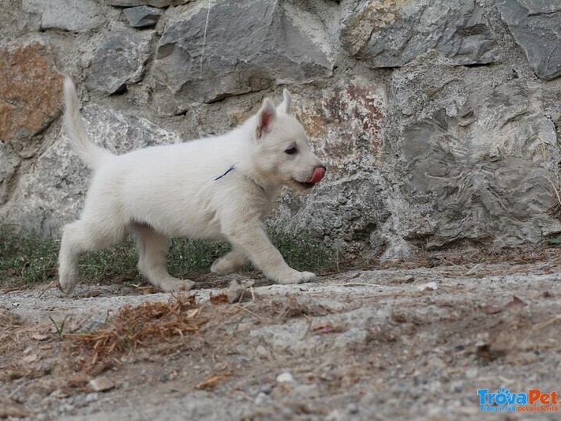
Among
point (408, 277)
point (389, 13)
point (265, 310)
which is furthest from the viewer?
point (389, 13)

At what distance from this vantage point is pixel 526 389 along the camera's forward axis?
6.57 feet

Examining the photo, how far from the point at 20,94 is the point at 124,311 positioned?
102 inches

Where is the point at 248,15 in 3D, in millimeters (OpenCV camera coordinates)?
(-186, -1148, 4459)

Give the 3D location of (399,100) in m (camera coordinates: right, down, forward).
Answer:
(0.67, -0.62, 4.25)

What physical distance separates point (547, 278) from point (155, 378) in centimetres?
167

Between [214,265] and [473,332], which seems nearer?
[473,332]

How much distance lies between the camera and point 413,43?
13.7 feet

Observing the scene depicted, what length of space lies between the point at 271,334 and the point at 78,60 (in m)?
2.95

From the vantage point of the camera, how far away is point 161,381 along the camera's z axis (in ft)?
7.97

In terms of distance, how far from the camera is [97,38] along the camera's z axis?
4.83 meters

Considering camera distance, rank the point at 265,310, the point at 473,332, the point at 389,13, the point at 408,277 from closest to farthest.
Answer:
the point at 473,332 < the point at 265,310 < the point at 408,277 < the point at 389,13

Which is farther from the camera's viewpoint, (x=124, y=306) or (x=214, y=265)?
(x=214, y=265)

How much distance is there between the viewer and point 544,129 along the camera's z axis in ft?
13.2

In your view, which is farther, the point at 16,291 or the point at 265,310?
the point at 16,291

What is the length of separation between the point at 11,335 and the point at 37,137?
7.47ft

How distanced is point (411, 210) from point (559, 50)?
3.79ft

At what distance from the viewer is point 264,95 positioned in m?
4.61

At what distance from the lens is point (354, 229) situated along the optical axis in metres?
4.42

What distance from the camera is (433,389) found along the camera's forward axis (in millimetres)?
2061

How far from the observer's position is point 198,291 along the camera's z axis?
12.1 feet

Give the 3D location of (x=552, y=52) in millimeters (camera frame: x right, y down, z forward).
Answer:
(1421, -824, 3939)

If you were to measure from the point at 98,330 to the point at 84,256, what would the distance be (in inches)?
76.7
